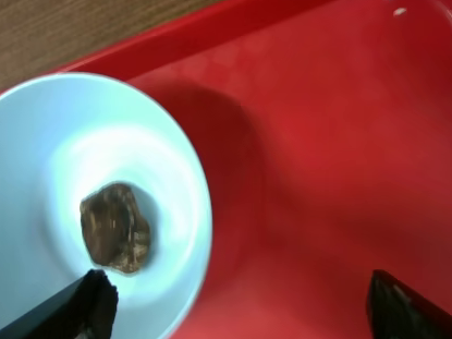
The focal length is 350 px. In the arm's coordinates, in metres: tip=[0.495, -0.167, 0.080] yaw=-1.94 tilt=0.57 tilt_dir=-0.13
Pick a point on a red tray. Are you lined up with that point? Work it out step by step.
Red tray: pixel (347, 86)
Where the gripper would land: (262, 247)
Gap right in the image ≈ 0.041 m
Gap up in the image ≈ 0.079 m
Image right, in the arm's axes = (cos(yaw), sin(yaw)) = (cos(-1.94), sin(-1.94)) = (-0.361, -0.933)
Image up, in the arm's axes = (-sin(yaw), cos(yaw)) = (0.933, -0.361)
Move = gap right · image right + gap up · image up = 0.041 · (-0.361, -0.933) + 0.079 · (0.933, -0.361) = (0.059, -0.067) m
Target = tip + move = (0.495, -0.167) + (0.059, -0.067) = (0.554, -0.234) m
Distance to move = √(0.059² + (-0.067)²) = 0.089 m
Lined up (within 0.02 m)? 0.089 ≥ 0.02, so no
